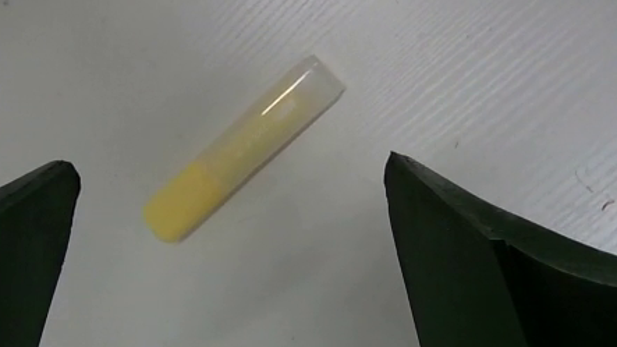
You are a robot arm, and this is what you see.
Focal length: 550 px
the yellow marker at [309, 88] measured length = 11.6 cm
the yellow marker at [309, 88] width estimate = 2.4 cm
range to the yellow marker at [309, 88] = 25.8 cm
